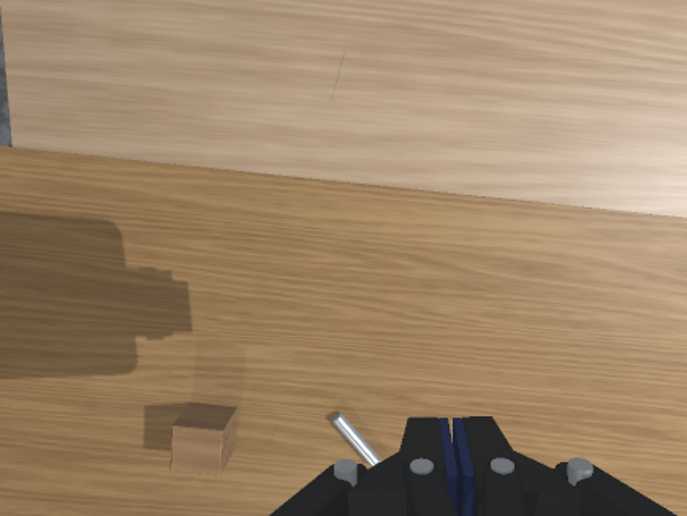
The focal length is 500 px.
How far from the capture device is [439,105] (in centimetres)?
22.5

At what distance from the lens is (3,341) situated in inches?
10.51

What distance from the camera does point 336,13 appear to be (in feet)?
0.73

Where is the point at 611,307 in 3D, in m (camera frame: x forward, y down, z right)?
(0.234, 0.025, 0.134)

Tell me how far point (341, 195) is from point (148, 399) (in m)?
0.15

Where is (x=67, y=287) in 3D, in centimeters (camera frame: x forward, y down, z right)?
(25.8, 1.5, -13.4)

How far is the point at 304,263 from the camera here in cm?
24.5

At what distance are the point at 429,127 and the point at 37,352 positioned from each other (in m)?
0.23

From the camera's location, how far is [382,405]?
25.5cm

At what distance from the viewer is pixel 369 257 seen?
0.791 feet

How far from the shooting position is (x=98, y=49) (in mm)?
236

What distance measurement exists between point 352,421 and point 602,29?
222 mm

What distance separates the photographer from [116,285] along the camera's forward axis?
256 mm
